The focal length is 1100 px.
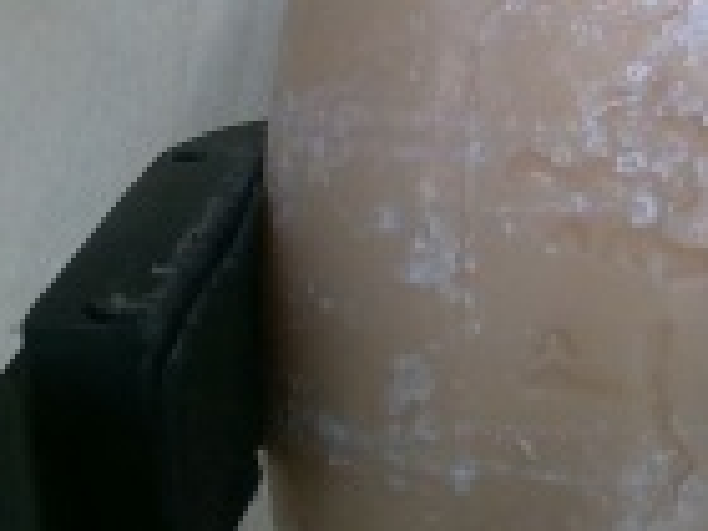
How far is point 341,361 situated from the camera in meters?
0.080

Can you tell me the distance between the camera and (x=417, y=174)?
7.5 cm

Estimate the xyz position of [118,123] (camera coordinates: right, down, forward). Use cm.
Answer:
(-2.9, -1.8, 14.2)

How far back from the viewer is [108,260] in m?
0.077

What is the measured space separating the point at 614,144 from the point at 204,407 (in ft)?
0.107

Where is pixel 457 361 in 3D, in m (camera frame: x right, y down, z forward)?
(0.007, 0.006, 0.075)

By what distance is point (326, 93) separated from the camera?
3.12 inches

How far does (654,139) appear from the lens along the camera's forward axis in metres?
0.070

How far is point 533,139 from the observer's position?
0.072 metres

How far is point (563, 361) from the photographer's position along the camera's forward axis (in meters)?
0.073

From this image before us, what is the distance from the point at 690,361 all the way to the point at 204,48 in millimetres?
85

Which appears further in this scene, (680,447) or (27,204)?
(27,204)

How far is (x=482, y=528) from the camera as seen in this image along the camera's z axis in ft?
0.253

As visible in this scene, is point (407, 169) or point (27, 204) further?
point (27, 204)

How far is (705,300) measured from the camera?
0.071 m

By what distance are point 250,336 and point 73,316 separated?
0.018 metres

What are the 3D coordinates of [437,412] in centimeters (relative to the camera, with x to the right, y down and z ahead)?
(0.6, 1.0, 7.7)

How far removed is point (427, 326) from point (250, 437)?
0.020 meters

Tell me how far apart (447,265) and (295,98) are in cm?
1.8

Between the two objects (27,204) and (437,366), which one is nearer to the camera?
(437,366)
